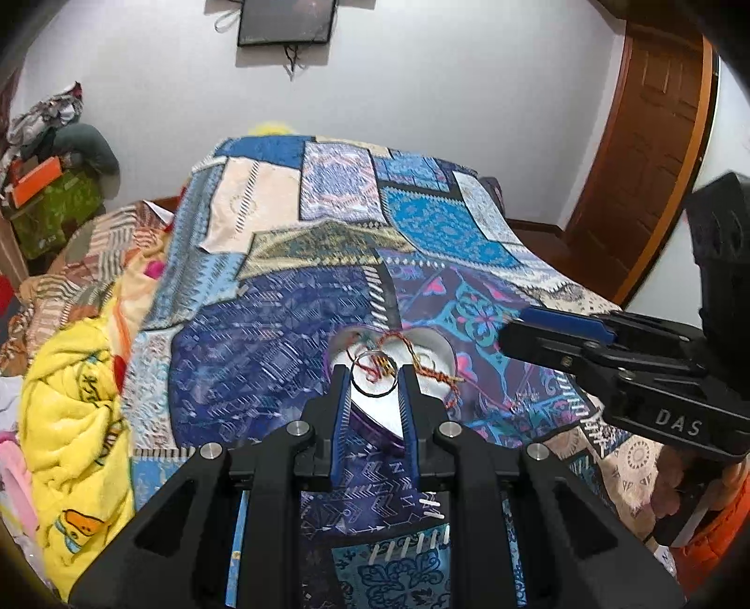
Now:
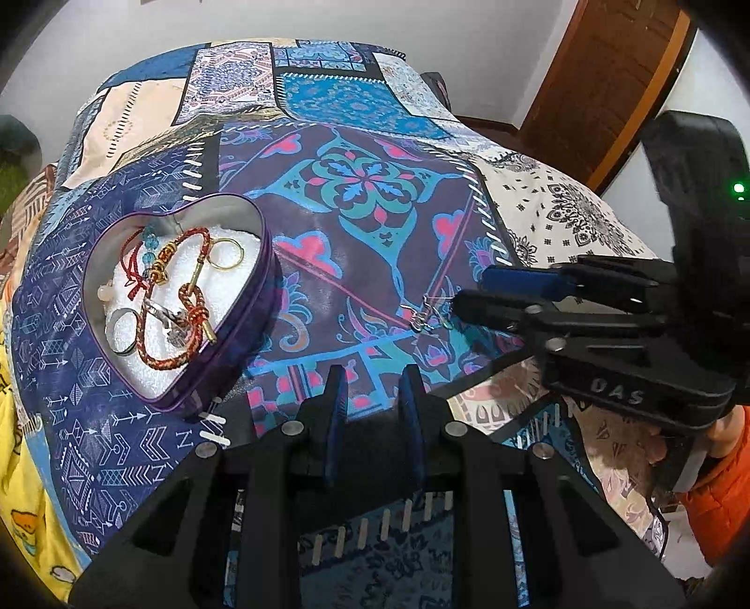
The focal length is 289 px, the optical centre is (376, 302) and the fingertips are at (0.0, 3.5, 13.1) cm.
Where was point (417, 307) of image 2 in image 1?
[513, 400]
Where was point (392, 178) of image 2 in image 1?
[500, 319]
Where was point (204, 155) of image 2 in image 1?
[382, 283]
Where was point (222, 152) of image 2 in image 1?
[396, 285]
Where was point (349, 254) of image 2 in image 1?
[480, 367]
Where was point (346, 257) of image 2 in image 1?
[479, 369]
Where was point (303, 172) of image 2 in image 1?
[453, 311]
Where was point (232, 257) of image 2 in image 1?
[428, 366]
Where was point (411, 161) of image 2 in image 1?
[507, 302]
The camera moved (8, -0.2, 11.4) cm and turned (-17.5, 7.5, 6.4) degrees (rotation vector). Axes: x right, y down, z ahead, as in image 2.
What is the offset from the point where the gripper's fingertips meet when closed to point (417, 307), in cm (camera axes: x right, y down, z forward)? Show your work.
Same point in image 1: (513, 400)
Lens distortion: too large to triangulate
Estimated depth ≈ 16.1 cm
Right of the camera = (x - centre x) · depth / focal length = (417 - 376) · 16.1 / 289 = 2.3 cm
Down from the camera = (y - centre y) · depth / focal length = (307 - 302) · 16.1 / 289 = 0.3 cm
From the fingertips = (right, down, depth) - fingertips = (2.3, 0.3, 16.1) - (0.0, 3.5, 13.1) = (2.3, -3.2, 3.0) cm
Is that point where the fingertips would close? no
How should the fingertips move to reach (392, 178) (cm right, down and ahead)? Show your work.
Same point in image 1: (500, 319)
Lens distortion: too large to triangulate
Estimated depth ≈ 18.2 cm
Right of the camera ≈ 1.1 cm
Down from the camera ≈ -8.3 cm
From the fingertips = (right, down, depth) - fingertips = (1.1, -8.3, 18.2) - (0.0, 3.5, 13.1) = (1.1, -11.8, 5.1) cm
Is that point where the fingertips would close? no
